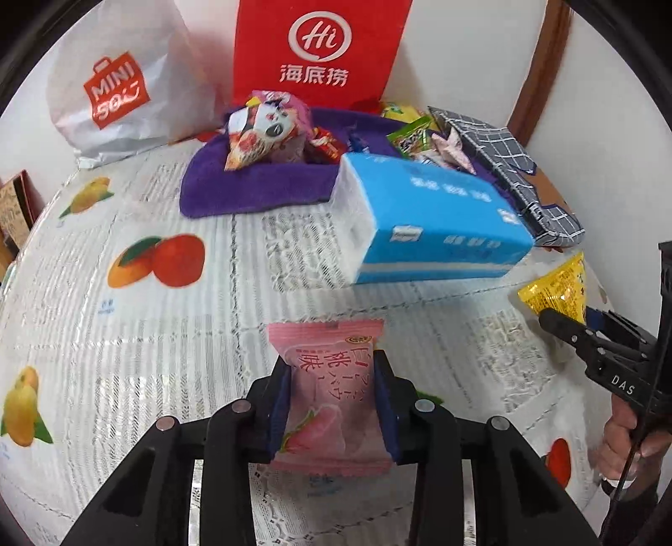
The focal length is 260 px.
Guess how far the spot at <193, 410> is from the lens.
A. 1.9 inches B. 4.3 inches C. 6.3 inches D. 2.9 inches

B

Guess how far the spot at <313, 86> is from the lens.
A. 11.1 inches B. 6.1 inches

A

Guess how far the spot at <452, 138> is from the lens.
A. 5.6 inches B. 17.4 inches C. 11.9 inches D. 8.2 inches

C

